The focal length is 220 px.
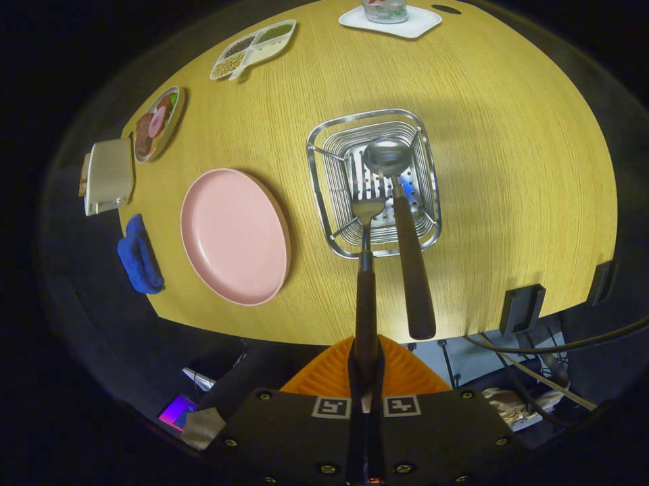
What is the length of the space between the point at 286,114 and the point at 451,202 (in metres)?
0.227

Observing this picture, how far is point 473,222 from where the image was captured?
0.601 feet

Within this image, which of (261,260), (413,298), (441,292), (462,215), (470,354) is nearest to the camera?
(413,298)

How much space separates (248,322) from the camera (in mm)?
344

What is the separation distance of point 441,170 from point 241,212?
0.816 ft

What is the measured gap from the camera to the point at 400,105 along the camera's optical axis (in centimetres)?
17.5

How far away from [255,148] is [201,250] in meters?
0.201

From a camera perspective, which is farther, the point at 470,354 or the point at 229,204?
the point at 470,354

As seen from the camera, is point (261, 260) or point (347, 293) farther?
point (261, 260)

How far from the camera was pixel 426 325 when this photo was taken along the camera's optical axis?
0.080m

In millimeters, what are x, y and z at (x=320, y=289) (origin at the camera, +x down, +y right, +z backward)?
(67, -6, -270)

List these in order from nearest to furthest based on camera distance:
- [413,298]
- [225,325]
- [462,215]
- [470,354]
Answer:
[413,298]
[462,215]
[225,325]
[470,354]

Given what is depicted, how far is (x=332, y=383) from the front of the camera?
0.263 ft

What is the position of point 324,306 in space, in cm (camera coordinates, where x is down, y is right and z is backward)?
(9.6, -0.2, -27.6)

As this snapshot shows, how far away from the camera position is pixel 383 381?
0.078m

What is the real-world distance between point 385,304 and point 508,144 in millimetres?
258

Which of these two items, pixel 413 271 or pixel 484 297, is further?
pixel 484 297

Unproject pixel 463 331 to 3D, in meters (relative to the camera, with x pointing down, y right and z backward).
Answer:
(0.130, 0.169, -0.212)

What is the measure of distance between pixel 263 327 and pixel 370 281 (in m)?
0.281

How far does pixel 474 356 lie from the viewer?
0.977m

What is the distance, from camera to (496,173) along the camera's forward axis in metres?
0.160

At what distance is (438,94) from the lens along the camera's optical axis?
15.5cm

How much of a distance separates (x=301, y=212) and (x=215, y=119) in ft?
0.805
